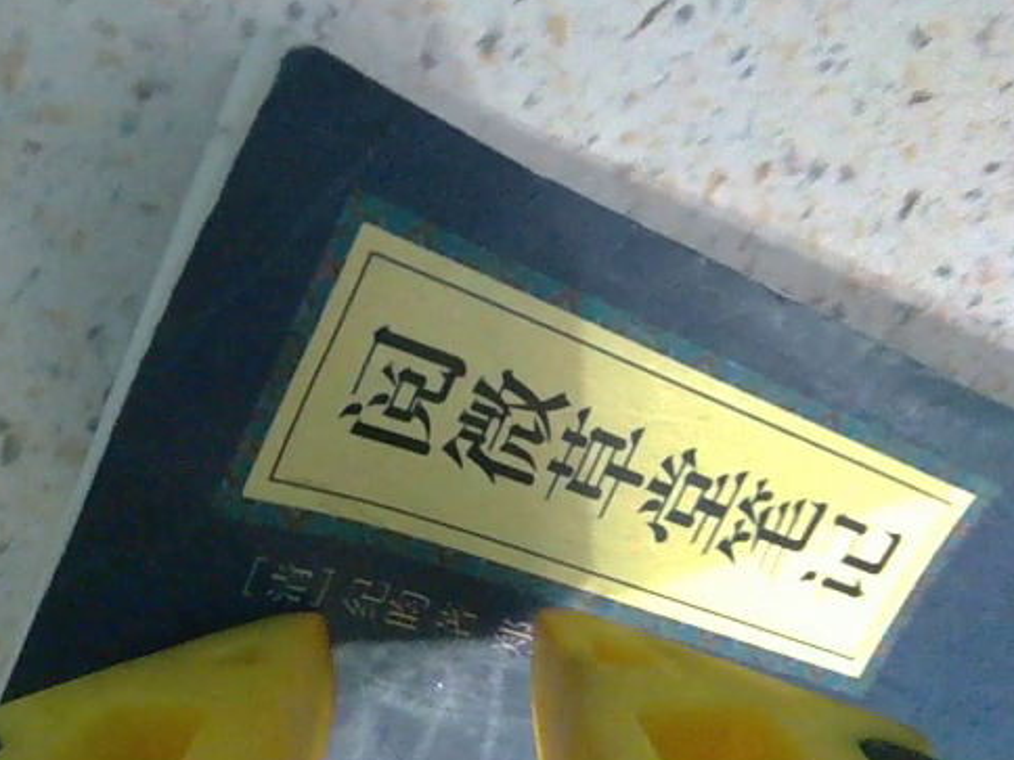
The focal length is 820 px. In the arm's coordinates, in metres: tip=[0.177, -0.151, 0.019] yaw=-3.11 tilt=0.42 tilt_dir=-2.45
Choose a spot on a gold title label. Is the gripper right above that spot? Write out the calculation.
Gold title label: pixel (602, 461)
Going straight down, the gripper lands at: (413, 637)
Gap right in the picture ≈ 0.023 m
Gap up in the picture ≈ 0.020 m
Picture right, in the arm's axes = (cos(yaw), sin(yaw)) = (cos(-3.11), sin(-3.11)) = (-1.000, -0.032)
Picture up, in the arm's axes = (-sin(yaw), cos(yaw)) = (0.032, -1.000)
Move = gap right · picture right + gap up · picture up = 0.023 · (-1.000, -0.032) + 0.020 · (0.032, -1.000) = (-0.022, -0.021) m
Goal = tip + move = (0.177, -0.151) + (-0.022, -0.021) = (0.155, -0.172) m
Length of the move = √((-0.022)² + (-0.021)²) = 0.030 m
Lined up (within 0.02 m)? 0.030 ≥ 0.02, so no
